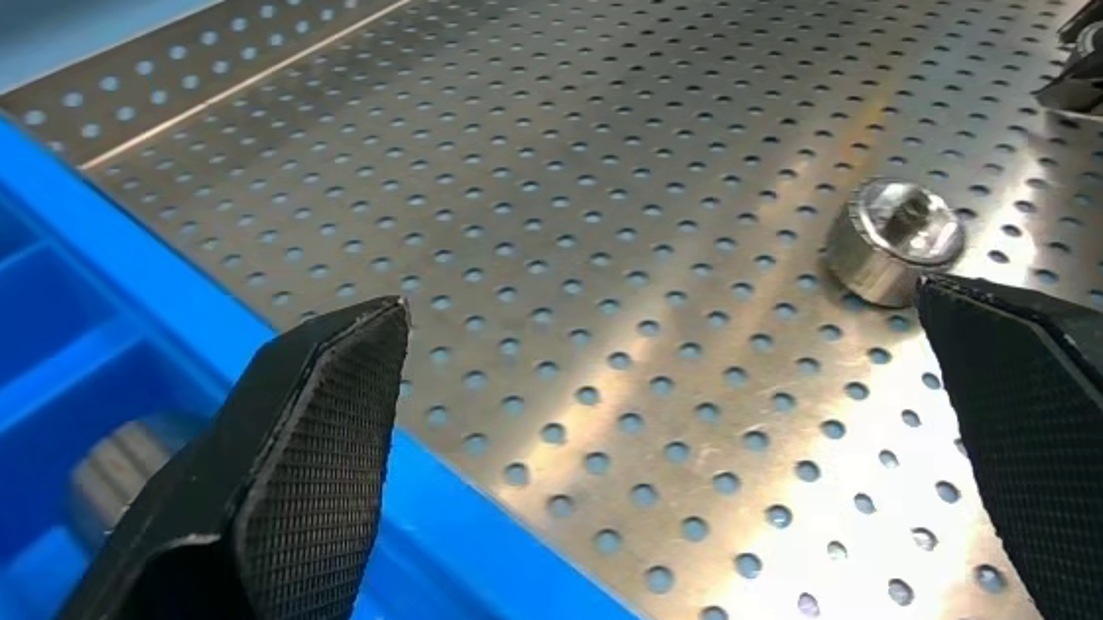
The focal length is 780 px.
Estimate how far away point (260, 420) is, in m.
0.071
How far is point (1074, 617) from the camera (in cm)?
7.3
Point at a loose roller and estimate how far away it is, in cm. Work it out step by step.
Pixel: (897, 243)
Opposite edges: (843, 288), (937, 195)
Apparent size = sqrt((937 - 843)^2 + (288 - 195)^2) = 132 px
True size ≈ 4.6 cm
Depth = focal length * true size / apparent size = 780 * 4.6 / 132 = 27.2 cm
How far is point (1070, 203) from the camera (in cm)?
29.2
